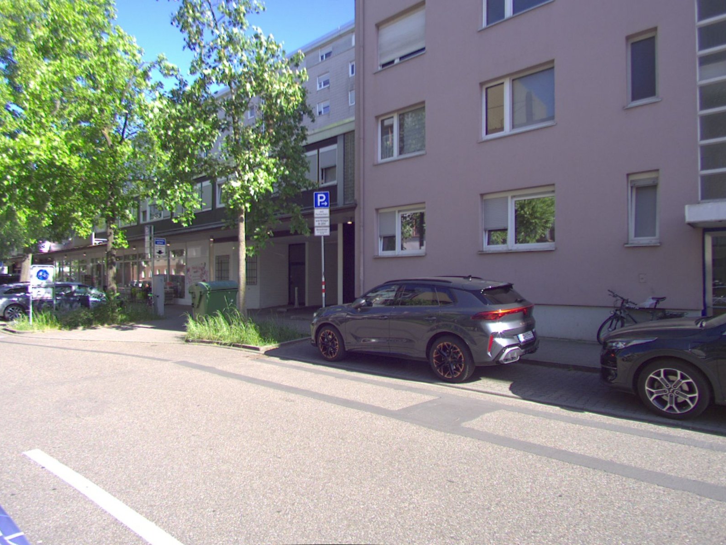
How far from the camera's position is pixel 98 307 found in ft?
50.9

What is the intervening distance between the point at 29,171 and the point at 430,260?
12.8 m

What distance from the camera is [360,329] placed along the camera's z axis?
842 centimetres

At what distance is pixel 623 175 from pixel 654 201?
787 mm

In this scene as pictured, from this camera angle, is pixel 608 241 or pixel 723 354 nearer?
pixel 723 354

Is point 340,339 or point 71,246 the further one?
point 71,246

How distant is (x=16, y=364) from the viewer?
27.5 feet

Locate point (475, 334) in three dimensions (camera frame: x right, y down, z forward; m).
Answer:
(1.64, 0.88, 6.78)

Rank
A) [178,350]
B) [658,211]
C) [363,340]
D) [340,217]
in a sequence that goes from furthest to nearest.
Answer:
[340,217] → [178,350] → [658,211] → [363,340]

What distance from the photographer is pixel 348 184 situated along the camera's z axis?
56.9 ft

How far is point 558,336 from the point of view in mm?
10233

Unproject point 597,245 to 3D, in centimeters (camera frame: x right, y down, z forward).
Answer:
(491, -56, 980)

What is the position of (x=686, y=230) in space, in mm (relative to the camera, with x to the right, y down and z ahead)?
(6039, -758, 8851)

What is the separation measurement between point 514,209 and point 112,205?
1406 cm

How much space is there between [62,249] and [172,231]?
44.5ft

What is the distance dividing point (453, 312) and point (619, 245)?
4653mm

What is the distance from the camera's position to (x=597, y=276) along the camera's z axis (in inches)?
385

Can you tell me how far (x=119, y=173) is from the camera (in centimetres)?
1465

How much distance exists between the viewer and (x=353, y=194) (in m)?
17.1

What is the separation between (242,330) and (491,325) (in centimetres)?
671

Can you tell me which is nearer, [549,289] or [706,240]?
[706,240]

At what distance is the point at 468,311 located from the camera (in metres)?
7.07

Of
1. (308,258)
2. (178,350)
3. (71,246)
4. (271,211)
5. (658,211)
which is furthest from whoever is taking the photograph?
(71,246)
